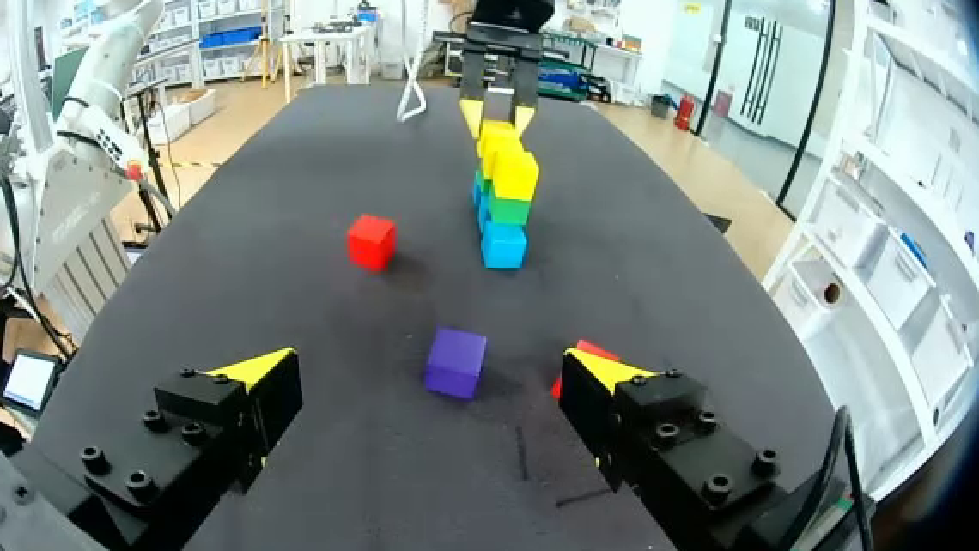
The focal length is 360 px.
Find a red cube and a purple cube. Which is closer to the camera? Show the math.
Red cube: pixel (370, 236), depth: about 28.0 cm
Purple cube: pixel (454, 369), depth: about 18.8 cm
Depths: 18.8 < 28.0
Closer to the camera: purple cube
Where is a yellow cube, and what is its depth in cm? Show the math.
Pixel: (514, 167)
Opposite edges: (516, 151), (516, 199)
Apparent size = 199 - 151 = 48 px
Actual size: about 3.8 cm
Depth = focal length * actual size / apparent size = 360 * 3.8 / 48 = 28.5 cm
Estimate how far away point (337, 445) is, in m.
0.169
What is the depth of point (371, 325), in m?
0.243
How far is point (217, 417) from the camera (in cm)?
5.8
